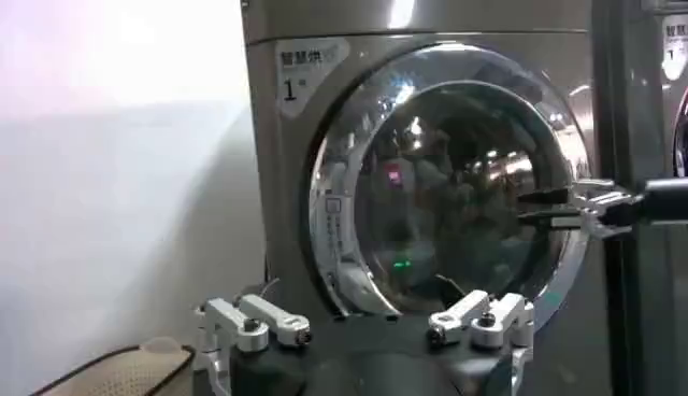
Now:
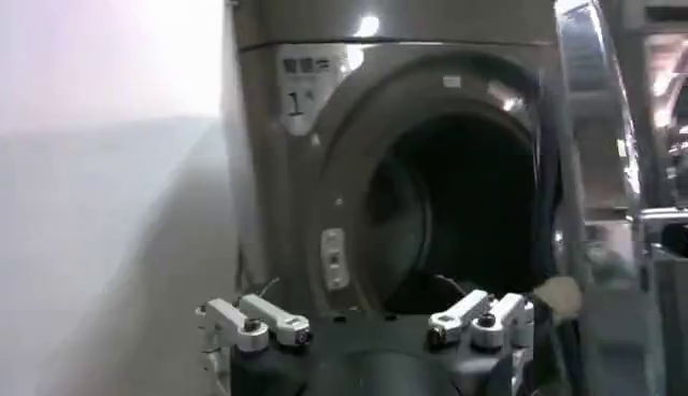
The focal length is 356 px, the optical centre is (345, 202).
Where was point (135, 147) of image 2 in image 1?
[183, 124]
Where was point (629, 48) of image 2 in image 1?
[642, 30]
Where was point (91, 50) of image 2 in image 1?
[149, 38]
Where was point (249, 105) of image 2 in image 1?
[255, 92]
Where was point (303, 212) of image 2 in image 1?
[294, 182]
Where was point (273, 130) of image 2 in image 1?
[273, 113]
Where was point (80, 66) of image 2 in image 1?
[139, 53]
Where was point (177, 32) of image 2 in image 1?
[220, 20]
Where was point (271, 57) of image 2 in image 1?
[272, 51]
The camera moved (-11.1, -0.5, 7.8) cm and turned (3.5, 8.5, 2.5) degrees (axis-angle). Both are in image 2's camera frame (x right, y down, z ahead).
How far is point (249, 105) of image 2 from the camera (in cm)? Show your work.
Same point in image 1: (255, 92)
Lens distortion: small
Without the rotation = (255, 92) rotated by (-3.5, -8.5, -2.5) degrees = (194, 116)
Shift in x = 194 - 249 = -55 px
Pixels from centre = 194 - 345 = -151 px
Depth = (focal length × move right - pixels from centre × move ahead) / shift = (356 × (-11.1) - (-151) × 7.8) / (-55) = (-3951.6 - (-1177.8)) / (-55) = -2773.8 / (-55) = 50.4 cm
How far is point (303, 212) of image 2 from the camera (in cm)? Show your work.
Same point in image 1: (294, 182)
Lens distortion: small
Without the rotation = (294, 182) rotated by (-3.5, -8.5, -2.5) degrees = (238, 207)
Shift in x = 238 - 303 = -65 px
Pixels from centre = 238 - 345 = -107 px
Depth = (focal length × move right - pixels from centre × move ahead) / shift = (356 × (-11.1) - (-107) × 7.8) / (-65) = (-3951.6 - (-834.6)) / (-65) = -3117 / (-65) = 48.0 cm
